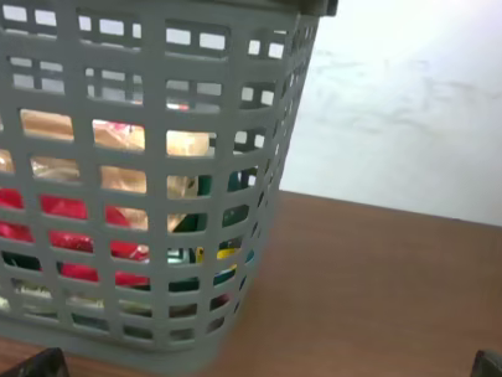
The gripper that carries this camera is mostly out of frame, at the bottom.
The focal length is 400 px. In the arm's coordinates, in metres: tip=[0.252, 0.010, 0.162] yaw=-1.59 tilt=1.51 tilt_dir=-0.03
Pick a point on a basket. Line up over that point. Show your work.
Basket: pixel (71, 237)
Spot straight below the gripper: below the picture
Offset right in the picture ≈ -0.113 m
Offset up in the picture ≈ 0.137 m
Picture right, in the arm's axes = (cos(yaw), sin(yaw)) = (cos(-1.59), sin(-1.59)) = (-0.019, -1.000)
Picture up, in the arm's axes = (-sin(yaw), cos(yaw)) = (1.000, -0.019)
Move = offset right × picture right + offset up × picture up = -0.113 × (-0.019, -1.000) + 0.137 × (1.000, -0.019) = (0.139, 0.110) m
New position = tip + move = (0.252, 0.010) + (0.139, 0.110) = (0.391, 0.120) m
Distance to move = √(0.139² + 0.110²) = 0.177 m
Lined up already (within 0.02 m)? 0.177 ≥ 0.02, so no
